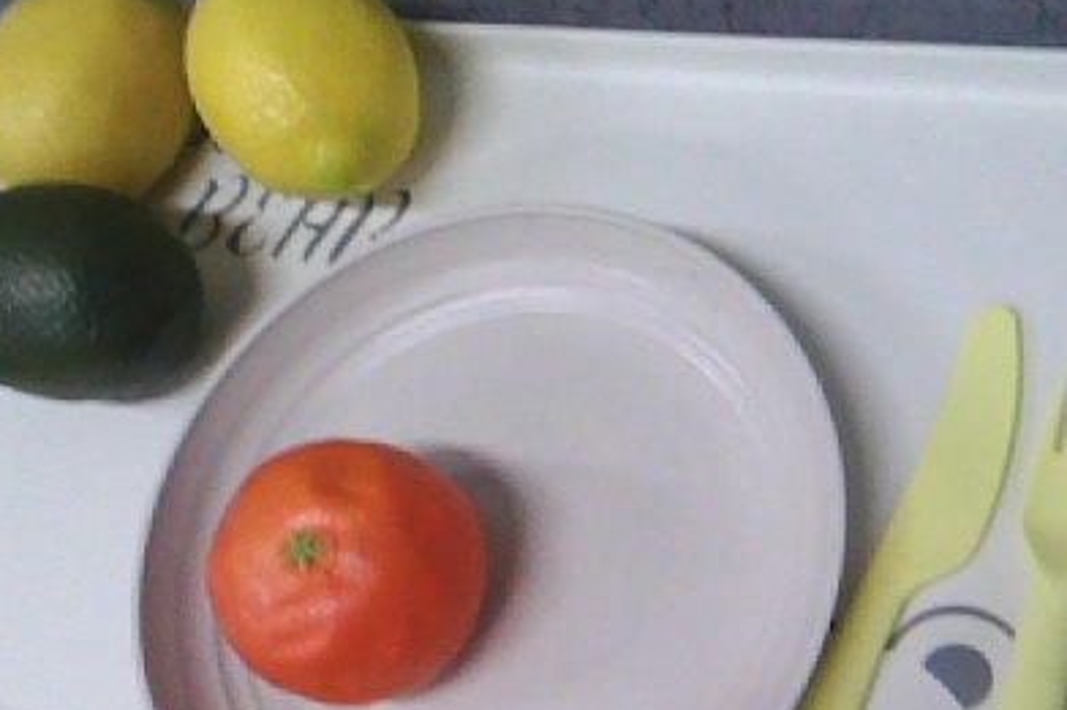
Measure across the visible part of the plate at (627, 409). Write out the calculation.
Actual size ~ 19.5 cm
Edges: (149, 678), (832, 428)
Size in the image = sqrt((832 - 149)**2 + (678 - 428)**2) = 727 px
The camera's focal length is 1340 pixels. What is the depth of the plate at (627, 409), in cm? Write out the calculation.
Depth = focal length * actual size / size in the image = 1340 * 19.5 / 727 = 35.9 cm
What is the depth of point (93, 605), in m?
0.408
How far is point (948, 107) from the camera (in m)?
0.375
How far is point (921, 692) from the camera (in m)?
0.327
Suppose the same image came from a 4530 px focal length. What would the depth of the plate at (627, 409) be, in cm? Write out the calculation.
Depth = focal length * actual size / size in the image = 4530 * 19.5 / 727 = 121.5 cm
